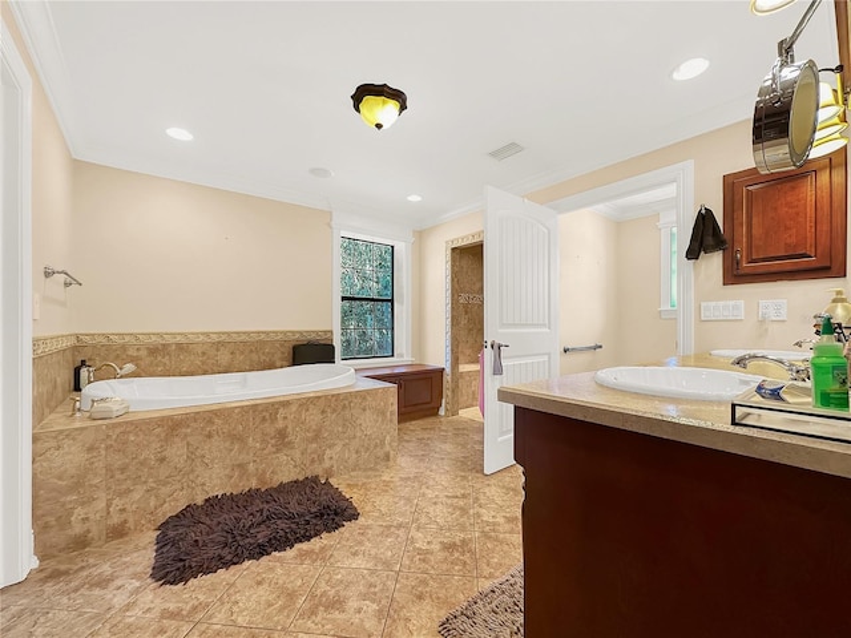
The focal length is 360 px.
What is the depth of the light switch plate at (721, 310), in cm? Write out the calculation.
Endpoints: (700, 311), (743, 310)
Actual size ≈ 26.2 cm
Size in pixels = √((743 - 700)² + (311 - 310)²) = 43 px
Depth = focal length · actual size / size in pixels = 360 · 26.2 / 43 = 219.3 cm
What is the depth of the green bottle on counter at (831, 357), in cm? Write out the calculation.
Endpoints: (826, 313), (833, 410)
Actual size ≈ 15.9 cm
Size in pixels = √((833 - 826)² + (410 - 313)²) = 97 px
Depth = focal length · actual size / size in pixels = 360 · 15.9 / 97 = 59.0 cm
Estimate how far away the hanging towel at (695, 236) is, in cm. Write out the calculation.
Endpoints: (704, 207), (690, 260)
Actual size ≈ 33.9 cm
Size in pixels = √((704 - 690)² + (260 - 207)²) = 55 px
Depth = focal length · actual size / size in pixels = 360 · 33.9 / 55 = 221.9 cm
